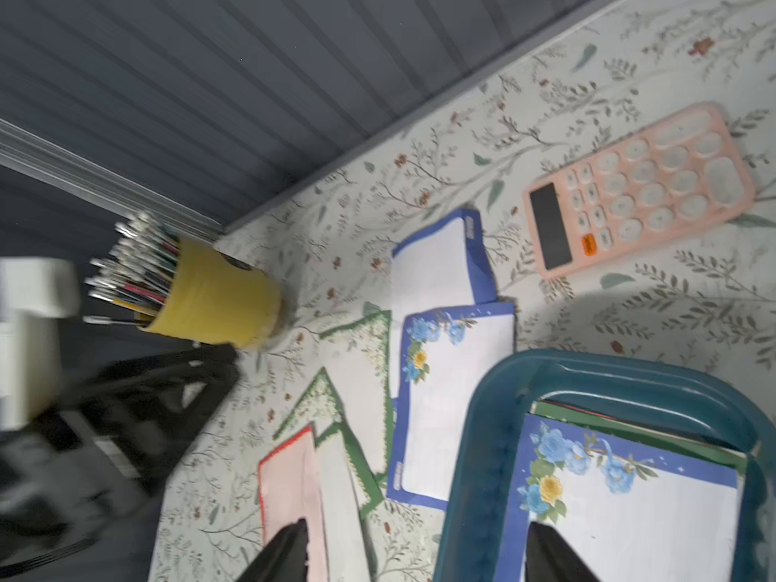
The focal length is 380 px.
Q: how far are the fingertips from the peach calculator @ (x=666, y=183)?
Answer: 285 millimeters
